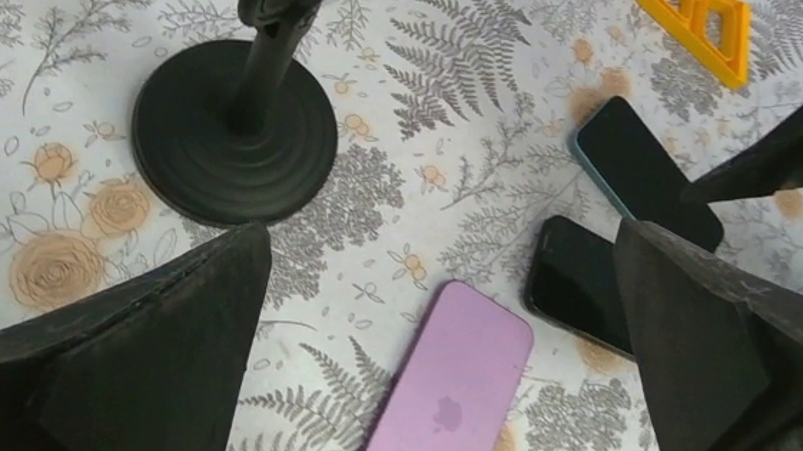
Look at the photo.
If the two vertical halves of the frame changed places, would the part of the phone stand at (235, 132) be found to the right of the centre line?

Yes

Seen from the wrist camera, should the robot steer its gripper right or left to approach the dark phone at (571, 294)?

Right

